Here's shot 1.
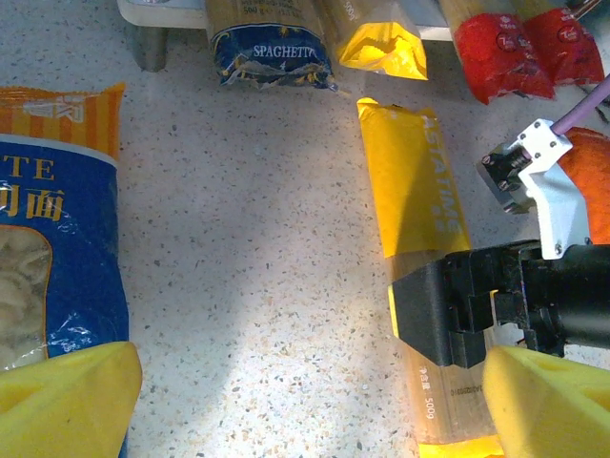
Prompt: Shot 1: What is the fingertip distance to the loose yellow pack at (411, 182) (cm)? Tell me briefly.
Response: 23.6 cm, roughly.

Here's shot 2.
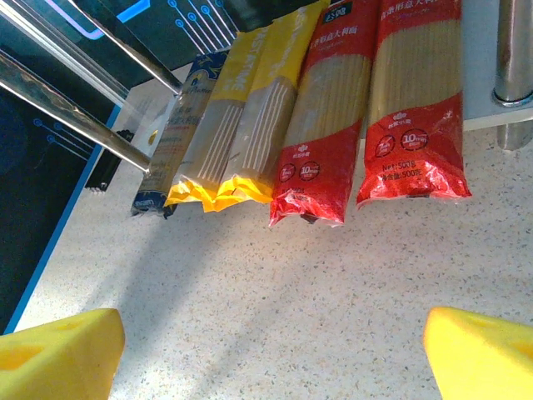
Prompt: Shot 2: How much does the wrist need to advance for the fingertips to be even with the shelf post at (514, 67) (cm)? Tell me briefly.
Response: About 18.6 cm along the axis.

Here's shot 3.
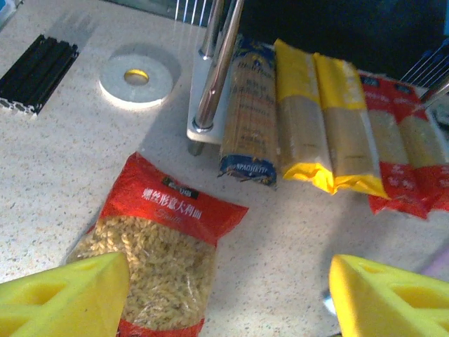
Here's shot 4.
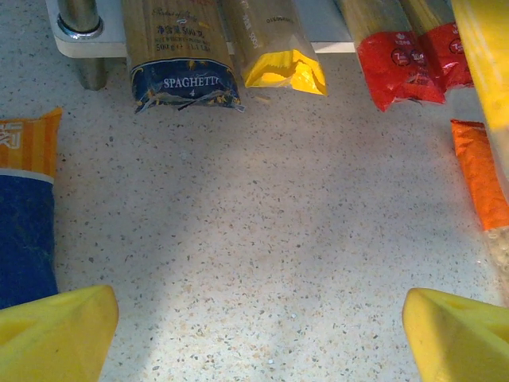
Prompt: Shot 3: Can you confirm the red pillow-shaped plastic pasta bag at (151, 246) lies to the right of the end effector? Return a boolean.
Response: False

